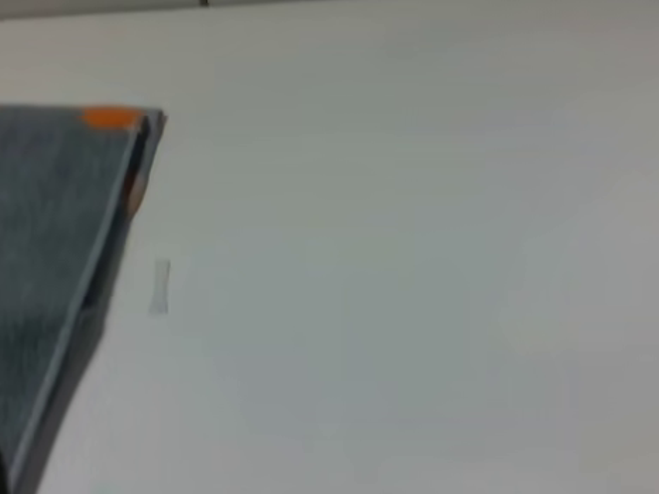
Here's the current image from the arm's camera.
Operator: What is the Euclidean distance between the spot at [249, 194] and the spot at [538, 373]?
A) 37.5cm
B) 11.8cm
C) 6.6cm
D) 21.0cm
Robot: D
Operator: Estimate depth: the spot at [181, 215].
A) 53.1cm
B) 91.1cm
Robot: A
Operator: Compared with the spot at [436, 398], is the spot at [249, 194] farther from the camera?
A) Yes
B) No
Robot: A
